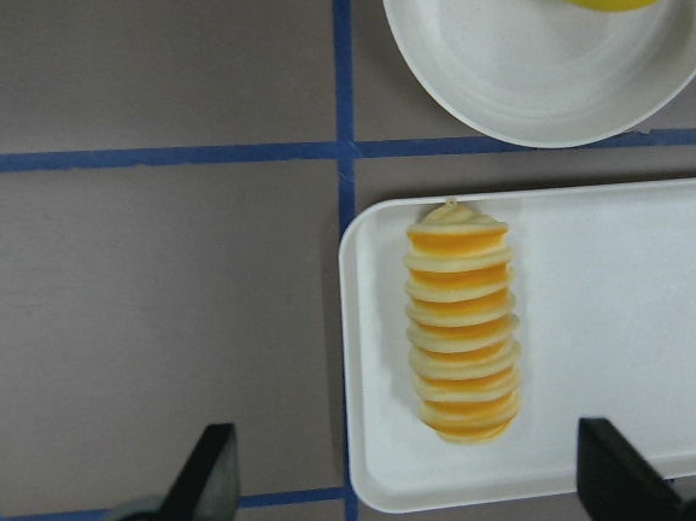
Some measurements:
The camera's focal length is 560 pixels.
Compute the depth of the plate near (534, 69) in camera coordinates.
1. 5 cm
2. 32 cm
3. 9 cm
4. 17 cm
2
how far is the plate near (534, 69) off the gripper centerline, left or right?
1. 9 cm to the left
2. 9 cm to the right
2
Need the vertical delta between the gripper's pointing axis and the plate near (534, 69) in tool coordinates.
1. 14 cm up
2. 14 cm down
1
